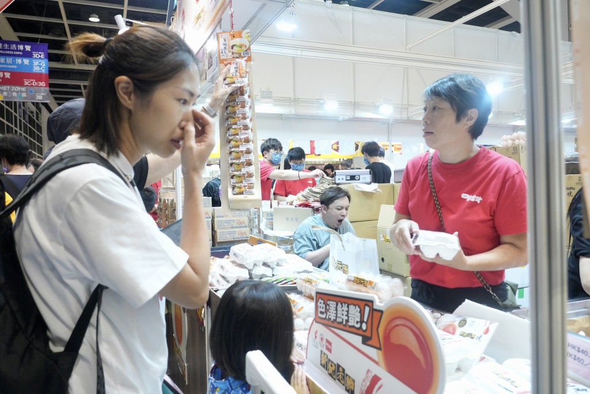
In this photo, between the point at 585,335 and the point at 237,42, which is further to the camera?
the point at 237,42

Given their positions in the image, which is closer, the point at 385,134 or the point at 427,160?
the point at 427,160

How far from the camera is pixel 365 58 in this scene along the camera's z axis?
329 inches

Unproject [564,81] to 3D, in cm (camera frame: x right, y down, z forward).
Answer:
(34, -15, 52)

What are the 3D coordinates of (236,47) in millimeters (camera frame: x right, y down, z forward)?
(-285, -729, 1991)

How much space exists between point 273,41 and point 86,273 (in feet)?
24.7

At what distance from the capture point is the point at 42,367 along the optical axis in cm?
83

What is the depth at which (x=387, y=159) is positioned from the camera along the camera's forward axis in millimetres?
11703

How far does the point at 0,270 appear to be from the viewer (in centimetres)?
83

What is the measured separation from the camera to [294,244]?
3.38m

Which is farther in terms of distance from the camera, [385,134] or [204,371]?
[385,134]

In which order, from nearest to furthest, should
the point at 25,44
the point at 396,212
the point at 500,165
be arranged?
1. the point at 500,165
2. the point at 396,212
3. the point at 25,44

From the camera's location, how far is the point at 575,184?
249 cm

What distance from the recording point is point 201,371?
7.75 feet

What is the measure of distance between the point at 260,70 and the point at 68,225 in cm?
912

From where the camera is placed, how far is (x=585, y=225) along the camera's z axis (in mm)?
457

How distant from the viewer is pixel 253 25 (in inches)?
105

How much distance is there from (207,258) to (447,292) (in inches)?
43.9

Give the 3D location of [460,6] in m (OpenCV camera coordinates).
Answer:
(4.33, -4.97, 10.70)

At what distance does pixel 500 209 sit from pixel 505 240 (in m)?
0.13

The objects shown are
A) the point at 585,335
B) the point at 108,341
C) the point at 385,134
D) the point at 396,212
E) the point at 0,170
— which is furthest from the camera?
the point at 385,134

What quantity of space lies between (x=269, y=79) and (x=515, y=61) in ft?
21.5

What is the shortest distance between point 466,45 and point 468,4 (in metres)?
1.02
